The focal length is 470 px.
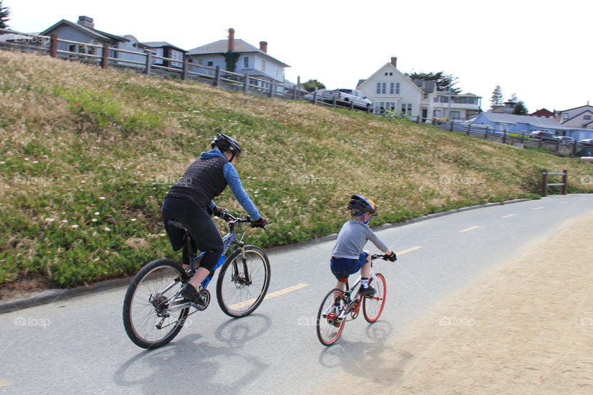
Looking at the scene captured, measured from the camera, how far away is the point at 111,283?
22.1 feet

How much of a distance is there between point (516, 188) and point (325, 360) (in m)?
22.1

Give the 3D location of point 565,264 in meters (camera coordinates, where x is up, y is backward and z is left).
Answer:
(-1.29, -9.00, -5.19)

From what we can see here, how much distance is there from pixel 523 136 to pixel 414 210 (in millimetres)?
38639

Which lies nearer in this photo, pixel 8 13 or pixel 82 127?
pixel 82 127

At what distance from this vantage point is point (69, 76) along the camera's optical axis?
1665 centimetres

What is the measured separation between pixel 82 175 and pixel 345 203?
6.92m

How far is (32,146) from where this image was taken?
400 inches

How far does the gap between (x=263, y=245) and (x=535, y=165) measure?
28.4m

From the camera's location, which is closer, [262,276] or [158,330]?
[158,330]

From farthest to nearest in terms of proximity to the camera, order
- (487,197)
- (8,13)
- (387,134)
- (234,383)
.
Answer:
(8,13)
(387,134)
(487,197)
(234,383)

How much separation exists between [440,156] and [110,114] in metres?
19.2

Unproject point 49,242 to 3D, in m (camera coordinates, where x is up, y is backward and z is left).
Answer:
(-0.67, -7.07, 3.69)

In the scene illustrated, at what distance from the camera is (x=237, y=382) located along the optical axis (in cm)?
417

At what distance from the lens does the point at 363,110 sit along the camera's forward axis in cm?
4184

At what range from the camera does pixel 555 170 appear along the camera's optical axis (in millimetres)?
33500

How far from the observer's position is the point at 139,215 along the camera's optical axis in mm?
8731

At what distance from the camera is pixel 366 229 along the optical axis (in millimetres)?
5224

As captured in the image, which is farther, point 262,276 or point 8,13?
point 8,13

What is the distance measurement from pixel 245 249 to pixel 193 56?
2587 inches

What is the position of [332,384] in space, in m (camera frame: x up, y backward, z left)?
(-1.68, -4.22, -0.33)

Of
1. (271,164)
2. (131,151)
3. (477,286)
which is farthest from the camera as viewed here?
(271,164)

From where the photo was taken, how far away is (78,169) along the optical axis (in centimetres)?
982
